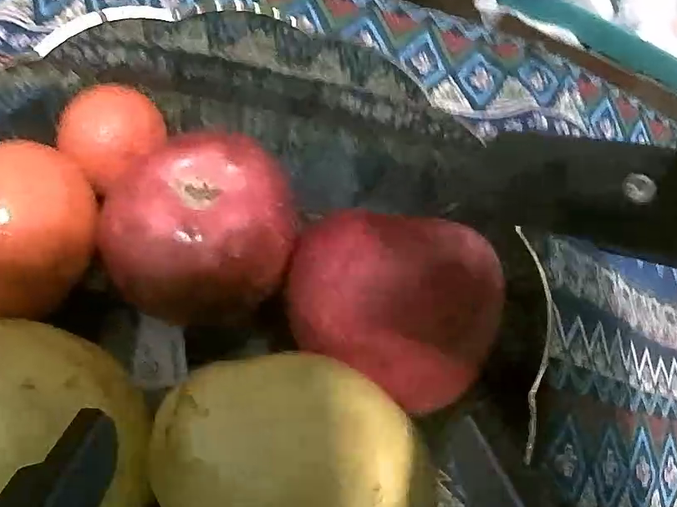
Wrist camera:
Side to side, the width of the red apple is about 65 mm.
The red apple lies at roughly 149 mm from the camera.
